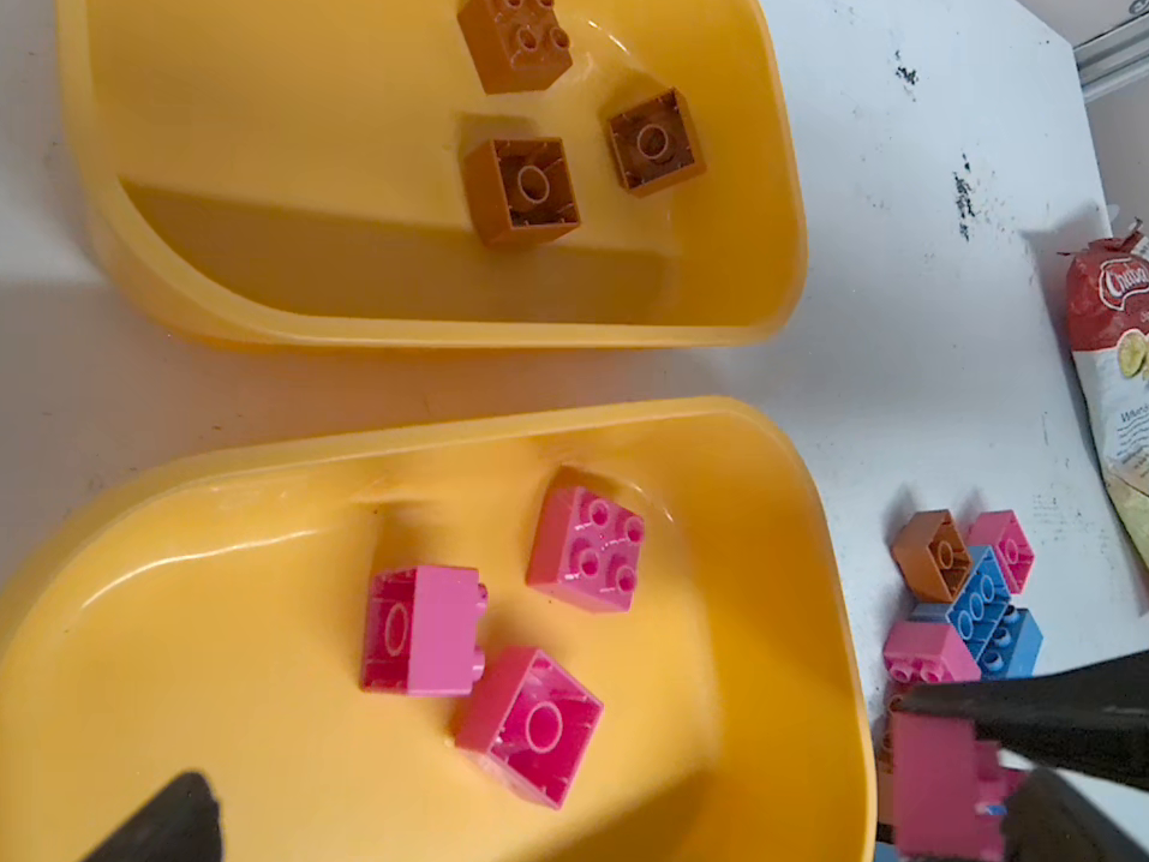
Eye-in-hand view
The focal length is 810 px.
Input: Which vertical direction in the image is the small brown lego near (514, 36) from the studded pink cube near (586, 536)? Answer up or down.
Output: up
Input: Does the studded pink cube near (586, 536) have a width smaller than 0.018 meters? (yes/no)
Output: no
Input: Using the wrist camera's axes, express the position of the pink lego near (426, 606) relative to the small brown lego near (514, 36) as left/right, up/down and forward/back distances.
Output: left by 0.015 meters, then down by 0.172 meters, then back by 0.078 meters
